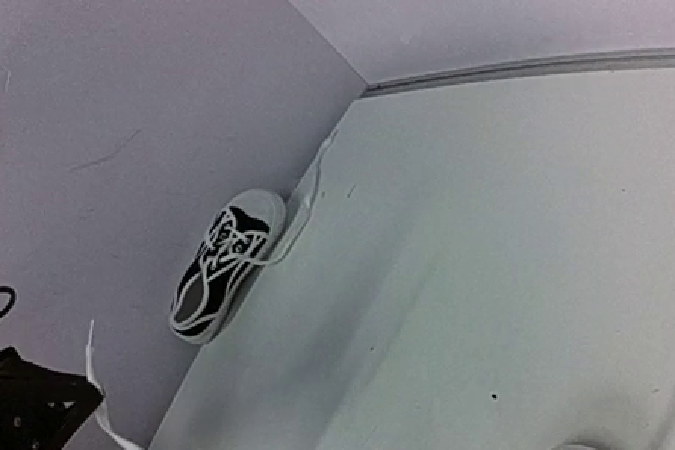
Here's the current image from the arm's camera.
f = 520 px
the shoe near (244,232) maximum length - 0.24 meters
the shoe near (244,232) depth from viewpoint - 0.71 meters
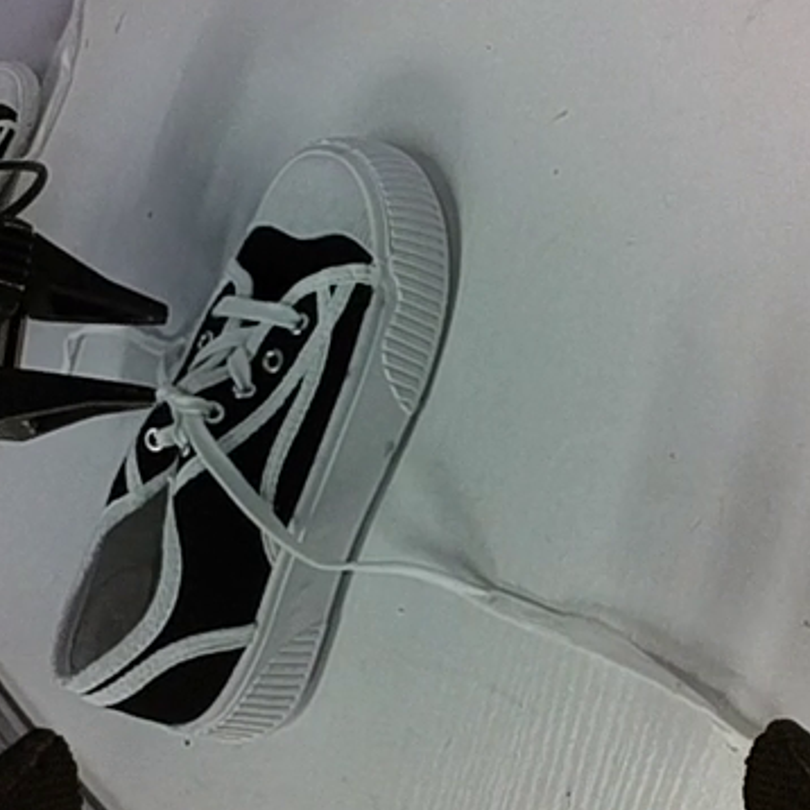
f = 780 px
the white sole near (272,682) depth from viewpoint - 0.27 meters
